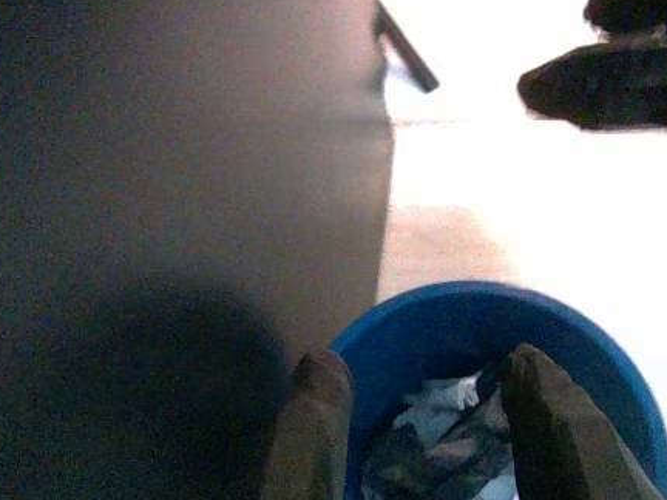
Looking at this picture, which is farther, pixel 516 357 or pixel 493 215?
pixel 493 215

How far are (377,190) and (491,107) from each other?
246 millimetres

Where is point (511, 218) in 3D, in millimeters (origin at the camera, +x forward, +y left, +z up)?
(803, -234, 42)

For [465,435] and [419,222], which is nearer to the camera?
[465,435]

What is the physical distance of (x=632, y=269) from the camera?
2.427 feet

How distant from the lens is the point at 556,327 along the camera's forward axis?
0.51m

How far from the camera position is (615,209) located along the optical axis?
783 millimetres

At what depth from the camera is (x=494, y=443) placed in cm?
51.1

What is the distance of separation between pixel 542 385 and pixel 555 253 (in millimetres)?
727

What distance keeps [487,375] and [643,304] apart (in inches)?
10.93

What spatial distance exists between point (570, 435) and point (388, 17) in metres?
0.94

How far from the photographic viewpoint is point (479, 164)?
852 mm

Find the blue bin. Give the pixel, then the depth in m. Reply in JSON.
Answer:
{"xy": [621, 403], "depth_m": 0.472}

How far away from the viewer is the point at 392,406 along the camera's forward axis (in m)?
0.62

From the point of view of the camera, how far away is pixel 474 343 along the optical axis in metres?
0.58

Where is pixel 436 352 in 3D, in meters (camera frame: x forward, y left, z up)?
(0.598, -0.100, -0.099)

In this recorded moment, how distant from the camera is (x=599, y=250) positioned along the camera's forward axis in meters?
0.76
